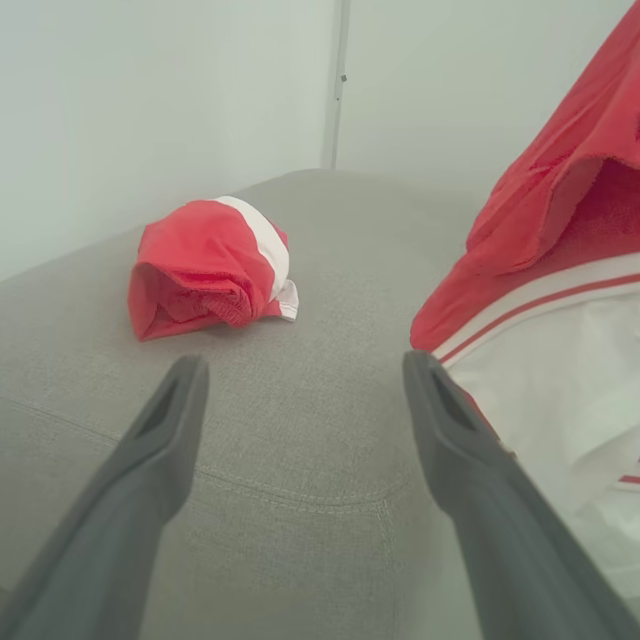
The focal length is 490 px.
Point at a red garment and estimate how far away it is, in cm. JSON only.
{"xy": [209, 273], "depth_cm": 39.4}
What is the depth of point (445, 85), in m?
1.388
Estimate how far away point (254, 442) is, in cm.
35.4
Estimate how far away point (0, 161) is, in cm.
65.9
